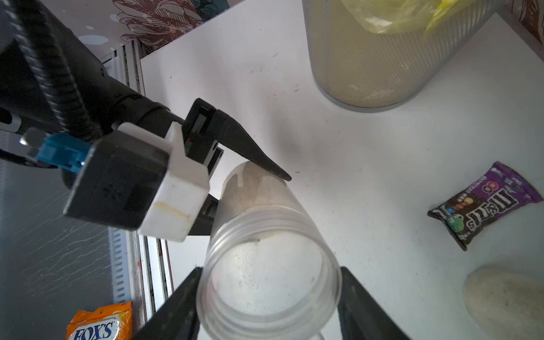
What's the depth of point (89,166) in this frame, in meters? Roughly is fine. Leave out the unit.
0.07

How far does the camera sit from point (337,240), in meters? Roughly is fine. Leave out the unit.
0.31

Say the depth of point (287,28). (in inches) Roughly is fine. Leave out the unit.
17

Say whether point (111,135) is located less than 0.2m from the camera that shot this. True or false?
True.

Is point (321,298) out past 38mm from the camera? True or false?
True.

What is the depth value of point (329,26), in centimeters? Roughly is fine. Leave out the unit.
22

